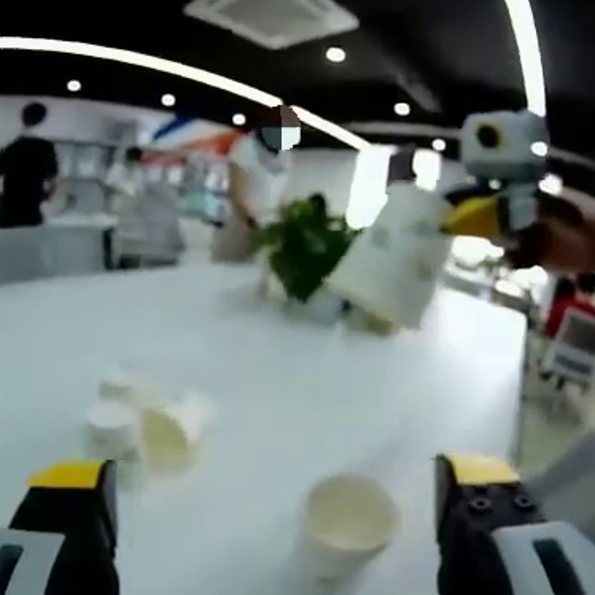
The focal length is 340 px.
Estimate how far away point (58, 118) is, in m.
3.559
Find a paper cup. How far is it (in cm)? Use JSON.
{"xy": [350, 517], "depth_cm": 21.3}
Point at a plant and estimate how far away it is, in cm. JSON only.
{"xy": [304, 244], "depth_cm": 80.3}
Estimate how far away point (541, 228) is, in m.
0.226
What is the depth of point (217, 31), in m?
2.502
